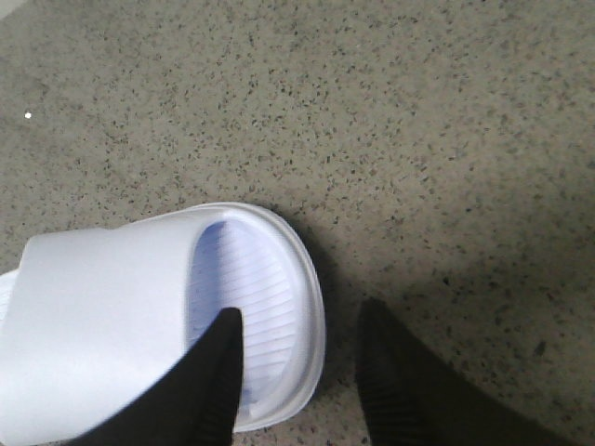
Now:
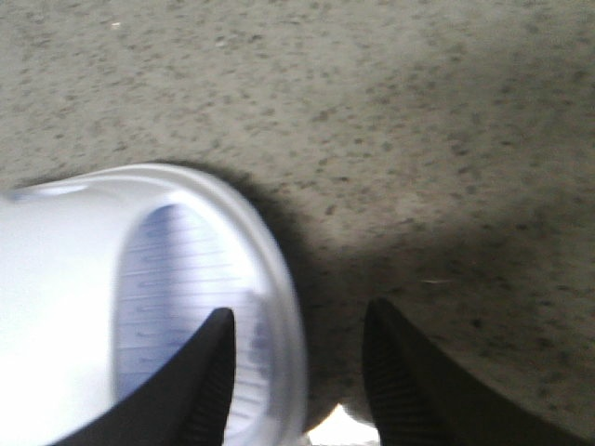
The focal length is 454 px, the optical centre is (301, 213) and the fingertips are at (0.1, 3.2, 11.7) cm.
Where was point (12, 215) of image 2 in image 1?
[107, 238]
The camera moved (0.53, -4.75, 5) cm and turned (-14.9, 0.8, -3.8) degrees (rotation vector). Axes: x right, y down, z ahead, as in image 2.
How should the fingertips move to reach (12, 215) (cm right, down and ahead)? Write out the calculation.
Same point in image 1: (107, 238)
Lens distortion: small
Without the rotation = (107, 238) rotated by (14.9, -0.8, 3.8) degrees = (97, 105)
Parallax in y = 105 - 215 = -110 px
Pixels from centre = 105 - 213 = -108 px
Depth = (focal length · move down - pixels from centre · move ahead) / parallax = (454 · (-4.75) - (-108) · 5) / (-110) = (-2156.5 - (-540)) / (-110) = -1616.5 / (-110) = 14.7 cm
Right of the camera ≈ -9.2 cm
Down from the camera ≈ 0.1 cm
From the fingertips = (right, down, depth) - fingertips = (-9.2, 0.1, 14.7) - (0.1, 3.2, 11.7) = (-9.3, -3.1, 3.0) cm
Is that point where the fingertips would close? no
